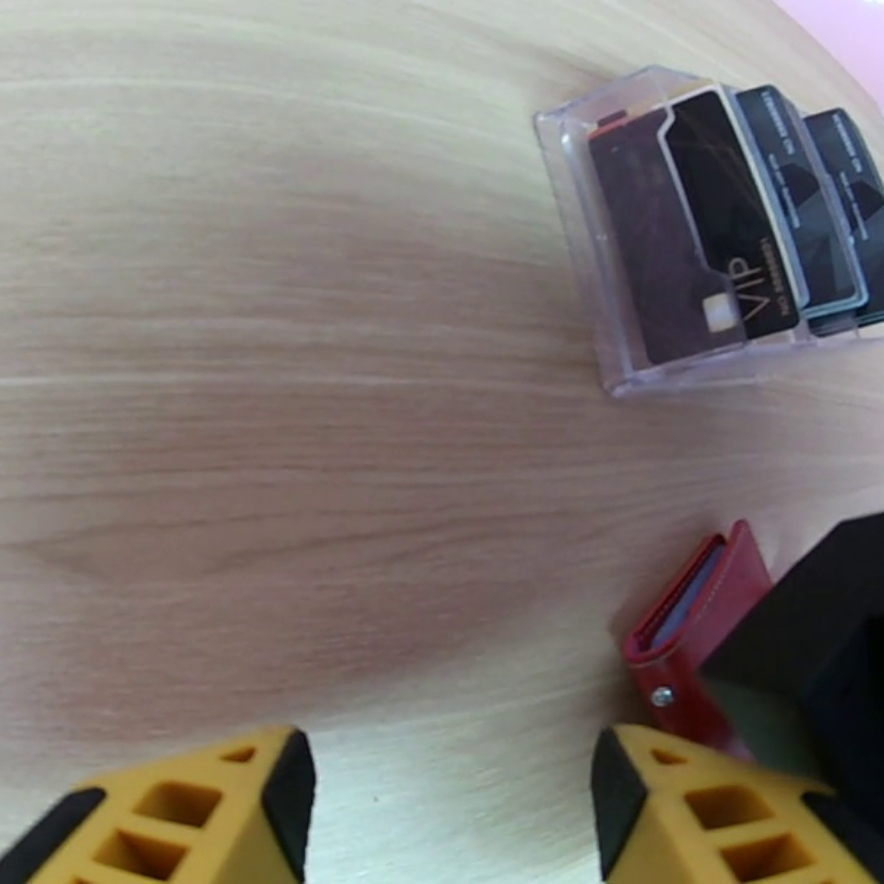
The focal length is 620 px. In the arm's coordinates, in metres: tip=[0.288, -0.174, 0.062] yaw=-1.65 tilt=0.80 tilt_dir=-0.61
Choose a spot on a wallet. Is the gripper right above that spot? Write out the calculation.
Wallet: pixel (694, 625)
Spot straight below the gripper: (344, 692)
Error right in the picture ≈ 0.099 m
Error up in the picture ≈ 0.011 m
Picture right, in the arm's axes = (cos(yaw), sin(yaw)) = (cos(-1.65), sin(-1.65)) = (-0.079, -0.997)
Picture up, in the arm's axes = (-sin(yaw), cos(yaw)) = (0.997, -0.079)
Move = error right × picture right + error up × picture up = 0.099 × (-0.079, -0.997) + 0.011 × (0.997, -0.079) = (0.003, -0.100) m
New position = tip + move = (0.288, -0.174) + (0.003, -0.100) = (0.291, -0.274) m
Length of the move = √(0.003² + (-0.100)²) = 0.100 m
Lined up (within 0.02 m)? 0.100 ≥ 0.02, so no
